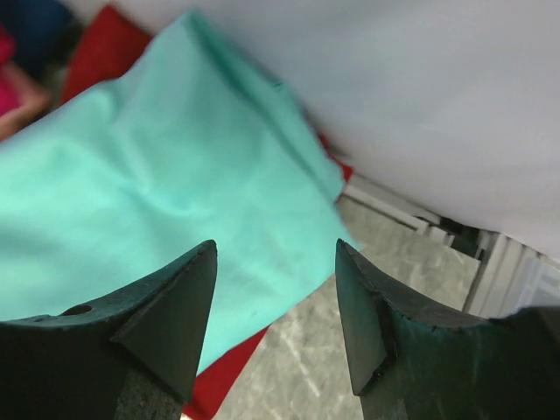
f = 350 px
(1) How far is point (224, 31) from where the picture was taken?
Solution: 0.180 meters.
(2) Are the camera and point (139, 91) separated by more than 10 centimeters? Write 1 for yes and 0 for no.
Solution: 1
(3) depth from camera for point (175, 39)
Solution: 0.179 meters.
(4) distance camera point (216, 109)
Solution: 0.198 meters.
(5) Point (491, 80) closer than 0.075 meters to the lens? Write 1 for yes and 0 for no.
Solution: 0
